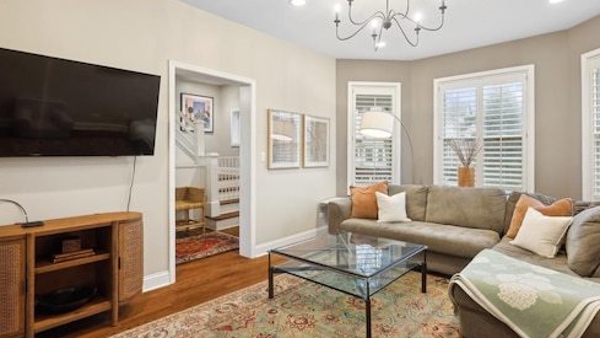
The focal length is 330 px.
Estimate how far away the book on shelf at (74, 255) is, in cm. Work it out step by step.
Opposite edges: (52, 259), (94, 251)
Physical size: about 29.2 cm
Size in the image = sqrt((94 - 52)^2 + (259 - 251)^2) = 43 px
Depth = focal length * physical size / size in the image = 330 * 29.2 / 43 = 224.1 cm
